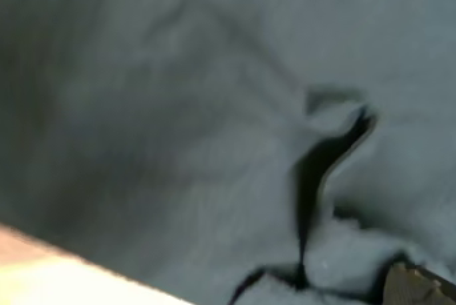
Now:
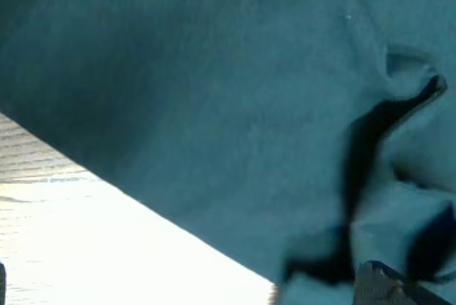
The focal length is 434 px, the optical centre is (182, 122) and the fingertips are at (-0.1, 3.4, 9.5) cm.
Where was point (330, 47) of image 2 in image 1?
[246, 100]
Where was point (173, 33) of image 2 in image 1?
[94, 114]
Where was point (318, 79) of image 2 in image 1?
[244, 131]
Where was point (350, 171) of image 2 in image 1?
[303, 210]
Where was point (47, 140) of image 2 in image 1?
[0, 221]
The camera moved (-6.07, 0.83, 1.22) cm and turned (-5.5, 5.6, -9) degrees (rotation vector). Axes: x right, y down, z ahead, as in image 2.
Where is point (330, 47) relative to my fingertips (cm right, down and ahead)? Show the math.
Same point in image 1: (246, 100)
Lens distortion: small
Corrected for the turn = (246, 100) rotated by (5.5, -5.6, 9) degrees = (210, 65)
Disparity in x = 210 − 330 = -120 px
Pixels from centre = 210 − 182 = 28 px
Depth = (focal length × move right − pixels from centre × move ahead) / disparity = (434 × (-6.07) − 28 × 1.22) / (-120) = (-2634.38 − 34.16) / (-120) = -2668.54 / (-120) = 22.2 cm
Right of the camera = (x − centre x) × depth / focal length = (330 − 182) × 22.2 / 434 = 7.6 cm
Down from the camera = (y − centre y) × depth / focal length = (47 − 122) × 22.2 / 434 = -3.8 cm
From the fingertips = (right, down, depth) − fingertips = (7.6, -3.8, 22.2) − (-0.1, 3.4, 9.5) = (7.7, -7.2, 12.7) cm
Is that point where the fingertips would close? no
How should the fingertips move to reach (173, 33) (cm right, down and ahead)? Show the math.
Same point in image 1: (94, 114)
Lens distortion: small
Corrected for the turn = (94, 114) rotated by (5.5, -5.6, 9) degrees = (54, 54)
Disparity in x = 54 − 173 = -119 px
Pixels from centre = 54 − 182 = -128 px
Depth = (focal length × move right − pixels from centre × move ahead) / disparity = (434 × (-6.07) − (-128) × 1.22) / (-119) = (-2634.38 − (-156.16)) / (-119) = -2478.22 / (-119) = 20.8 cm
Right of the camera = (x − centre x) × depth / focal length = (173 − 182) × 20.8 / 434 = -0.4 cm
Down from the camera = (y − centre y) × depth / focal length = (33 − 122) × 20.8 / 434 = -4.3 cm
From the fingertips = (right, down, depth) − fingertips = (-0.4, -4.3, 20.8) − (-0.1, 3.4, 9.5) = (-0.3, -7.7, 11.3) cm
Is that point where the fingertips would close? no
